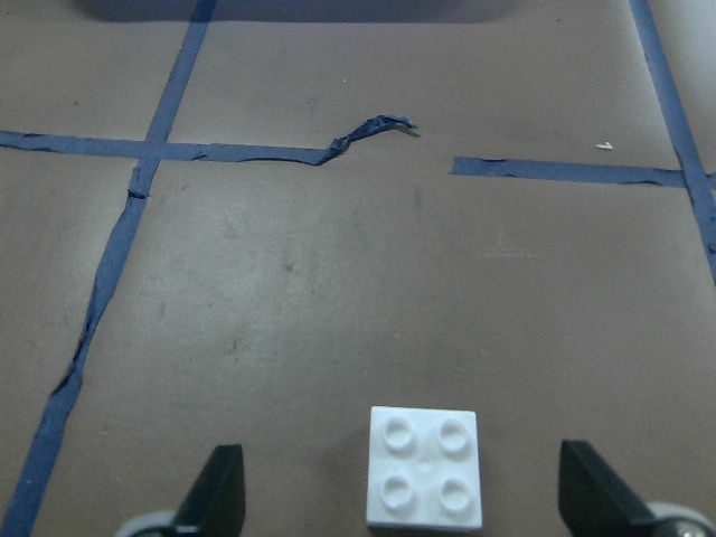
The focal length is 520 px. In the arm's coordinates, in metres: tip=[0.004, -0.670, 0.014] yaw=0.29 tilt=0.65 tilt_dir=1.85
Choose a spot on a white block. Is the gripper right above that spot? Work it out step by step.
White block: at (423, 464)
Spot straight below the gripper: (399, 459)
Error right in the picture ≈ 0.006 m
Error up in the picture ≈ -0.004 m
Picture right, in the arm's axes = (cos(yaw), sin(yaw)) = (cos(0.29), sin(0.29)) = (0.958, 0.286)
Picture up, in the arm's axes = (-sin(yaw), cos(yaw)) = (-0.286, 0.958)
Move = error right × picture right + error up × picture up = 0.006 × (0.958, 0.286) + (-0.004) × (-0.286, 0.958) = (0.007, -0.002) m
Goal = tip + move = (0.004, -0.670) + (0.007, -0.002) = (0.011, -0.672) m
Length of the move = √(0.007² + (-0.002)²) = 0.007 m
Lined up (within 0.02 m)? 0.007 < 0.02, so yes
